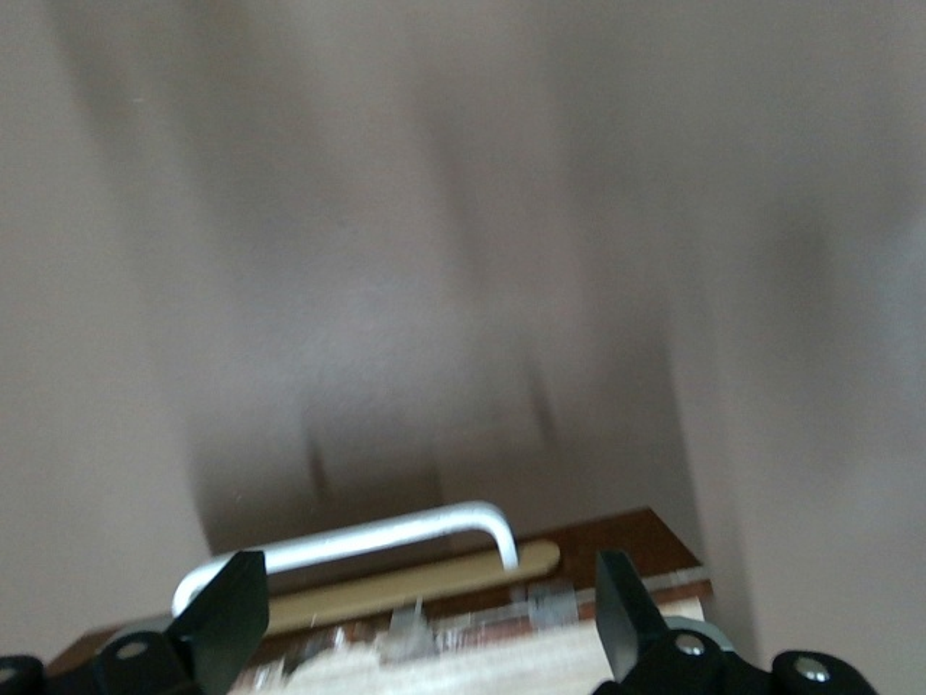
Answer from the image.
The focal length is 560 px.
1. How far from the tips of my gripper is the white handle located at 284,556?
The white handle located at 284,556 is 16 centimetres away.
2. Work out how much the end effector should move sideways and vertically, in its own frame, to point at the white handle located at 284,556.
Move 9 centimetres to the left and 6 centimetres down.
